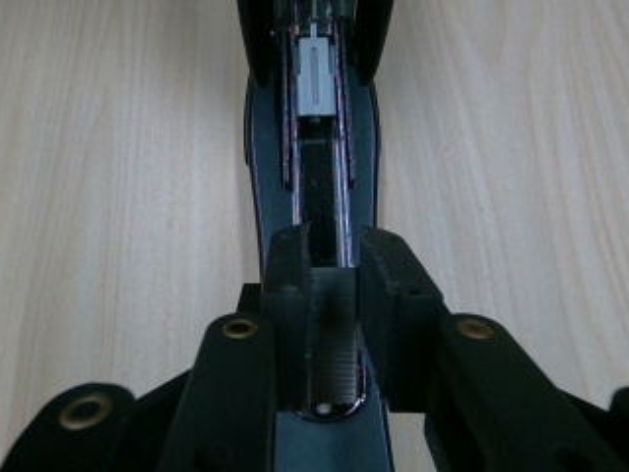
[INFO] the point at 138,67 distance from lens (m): 0.186
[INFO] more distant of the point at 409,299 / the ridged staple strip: ridged staple strip
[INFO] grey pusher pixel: 315,83
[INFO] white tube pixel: no white tube visible
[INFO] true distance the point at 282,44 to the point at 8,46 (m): 0.138
